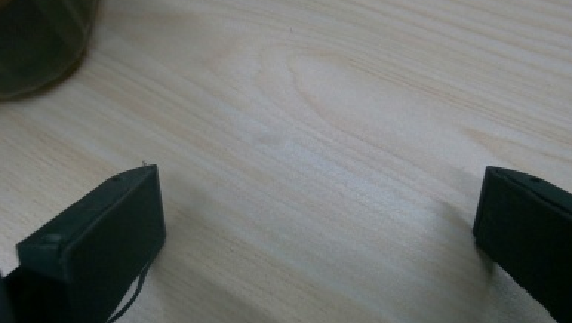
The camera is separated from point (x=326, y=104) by 12.0 centimetres.
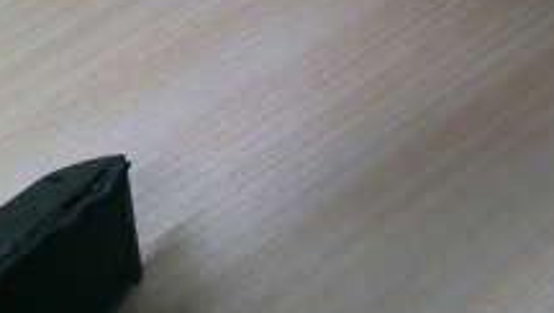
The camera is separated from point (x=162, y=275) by 10.0 centimetres.
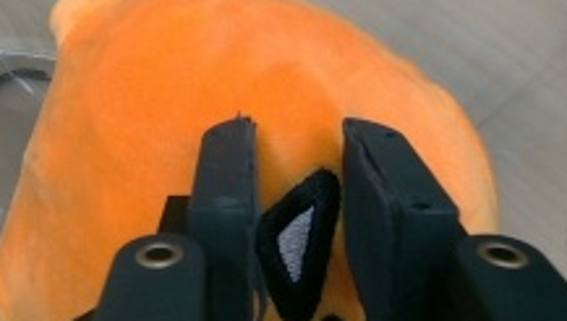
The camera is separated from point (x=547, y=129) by 25.5 centimetres.
